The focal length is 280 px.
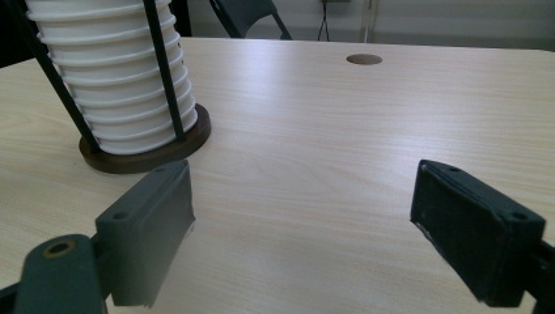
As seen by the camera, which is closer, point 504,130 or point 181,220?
point 181,220

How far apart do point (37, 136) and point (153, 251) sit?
276mm

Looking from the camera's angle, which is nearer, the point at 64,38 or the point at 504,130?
the point at 64,38

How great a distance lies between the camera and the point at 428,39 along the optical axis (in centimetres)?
140.4

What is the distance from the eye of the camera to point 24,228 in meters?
0.174

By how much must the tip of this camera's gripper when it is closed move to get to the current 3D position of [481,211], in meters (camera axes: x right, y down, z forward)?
(0.041, 0.005, -0.044)

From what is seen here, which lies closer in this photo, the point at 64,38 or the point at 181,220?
the point at 181,220

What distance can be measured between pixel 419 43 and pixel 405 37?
0.263 ft

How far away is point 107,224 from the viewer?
0.212 ft

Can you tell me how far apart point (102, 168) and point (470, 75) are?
0.399 metres

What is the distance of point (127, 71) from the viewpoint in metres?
0.181

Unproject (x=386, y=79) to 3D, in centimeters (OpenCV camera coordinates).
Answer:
(13.2, -9.4, 33.9)

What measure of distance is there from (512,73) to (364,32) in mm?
1255

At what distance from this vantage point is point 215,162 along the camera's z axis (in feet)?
0.719

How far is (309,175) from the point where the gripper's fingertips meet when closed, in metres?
0.091

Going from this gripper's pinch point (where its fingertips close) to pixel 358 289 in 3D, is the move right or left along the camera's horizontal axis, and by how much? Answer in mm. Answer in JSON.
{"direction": "right", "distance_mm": 29}

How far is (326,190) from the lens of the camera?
0.621 ft

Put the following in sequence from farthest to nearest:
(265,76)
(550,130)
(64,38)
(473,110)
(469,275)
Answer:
(265,76)
(473,110)
(550,130)
(64,38)
(469,275)

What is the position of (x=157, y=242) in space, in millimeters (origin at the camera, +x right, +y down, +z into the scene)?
(-32, 23, 77)

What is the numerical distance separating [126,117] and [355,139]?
0.175 metres

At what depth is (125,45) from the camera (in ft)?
0.569

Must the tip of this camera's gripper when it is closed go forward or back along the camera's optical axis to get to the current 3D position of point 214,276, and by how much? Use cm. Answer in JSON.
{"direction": "forward", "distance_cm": 3.0}

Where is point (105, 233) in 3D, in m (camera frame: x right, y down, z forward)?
(-0.040, 0.018, 0.065)

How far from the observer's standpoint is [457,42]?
1.378 m

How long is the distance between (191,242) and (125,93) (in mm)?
108

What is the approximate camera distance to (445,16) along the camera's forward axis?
133.5 centimetres

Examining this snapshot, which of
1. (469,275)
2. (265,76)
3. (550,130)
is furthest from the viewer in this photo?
(265,76)
